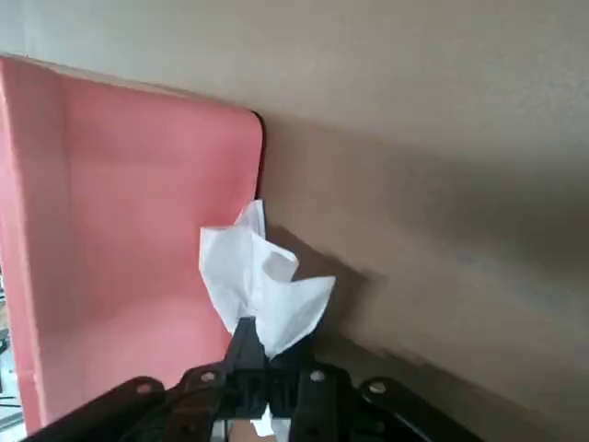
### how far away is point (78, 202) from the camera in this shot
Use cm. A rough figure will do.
12 centimetres.

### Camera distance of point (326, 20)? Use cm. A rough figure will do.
14 centimetres.

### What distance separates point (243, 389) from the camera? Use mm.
112 millimetres.

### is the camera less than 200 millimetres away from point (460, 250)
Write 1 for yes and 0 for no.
1

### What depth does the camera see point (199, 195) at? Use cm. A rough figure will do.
16 centimetres.

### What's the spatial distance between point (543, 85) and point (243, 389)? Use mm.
121 millimetres.

